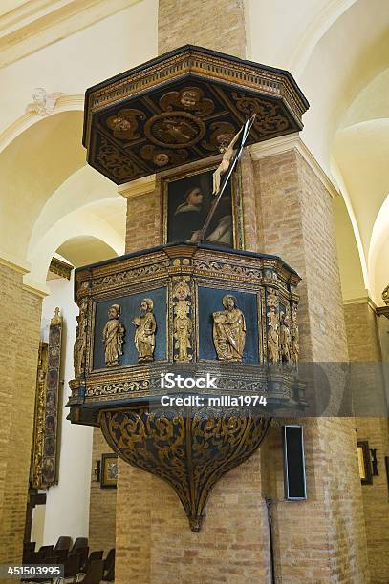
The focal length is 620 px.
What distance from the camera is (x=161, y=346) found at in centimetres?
436

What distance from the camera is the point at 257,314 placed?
461 centimetres

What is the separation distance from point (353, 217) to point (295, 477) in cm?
614

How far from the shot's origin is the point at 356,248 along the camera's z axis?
1009 centimetres

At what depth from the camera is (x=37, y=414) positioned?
43.4ft

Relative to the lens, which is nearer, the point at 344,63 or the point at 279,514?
the point at 279,514

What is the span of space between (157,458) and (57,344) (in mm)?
9477

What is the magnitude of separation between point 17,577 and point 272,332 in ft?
17.1

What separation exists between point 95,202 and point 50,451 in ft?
18.0

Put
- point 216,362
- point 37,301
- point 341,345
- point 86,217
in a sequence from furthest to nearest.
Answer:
1. point 86,217
2. point 37,301
3. point 341,345
4. point 216,362

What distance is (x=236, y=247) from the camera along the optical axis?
5.66 meters

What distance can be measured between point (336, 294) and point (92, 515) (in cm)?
817

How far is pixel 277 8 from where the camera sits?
21.5 ft

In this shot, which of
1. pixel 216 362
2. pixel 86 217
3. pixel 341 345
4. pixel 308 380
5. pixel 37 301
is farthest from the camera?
pixel 86 217

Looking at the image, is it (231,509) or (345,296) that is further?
(345,296)

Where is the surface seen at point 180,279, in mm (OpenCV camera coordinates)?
(-103, -93, 4434)

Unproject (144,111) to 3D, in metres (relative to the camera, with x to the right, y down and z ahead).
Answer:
(-0.43, -1.56, 5.32)

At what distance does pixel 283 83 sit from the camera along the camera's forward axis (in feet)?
16.7

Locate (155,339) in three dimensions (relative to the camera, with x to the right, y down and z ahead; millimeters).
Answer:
(-279, 337, 4398)

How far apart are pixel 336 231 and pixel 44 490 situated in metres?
7.80

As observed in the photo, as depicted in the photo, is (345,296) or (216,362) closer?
(216,362)

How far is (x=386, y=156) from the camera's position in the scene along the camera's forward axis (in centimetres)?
962

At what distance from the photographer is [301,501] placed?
4.82 metres
